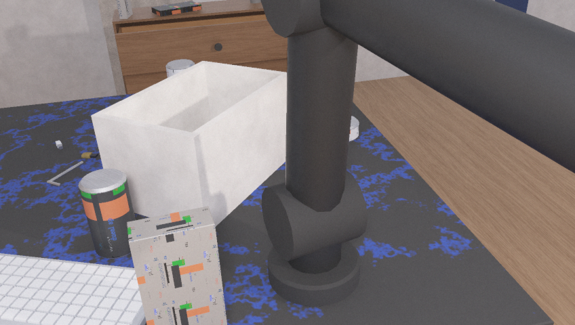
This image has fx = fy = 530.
* **straight-line distance the can seen at (108, 211) to the hex key seen at (62, 174):** 0.328 meters.
* **nearer the camera, the hex key seen at (62, 174) or the can seen at (108, 211):** The can.
* **the spot at (253, 177) depth (from camera):** 0.925 meters.
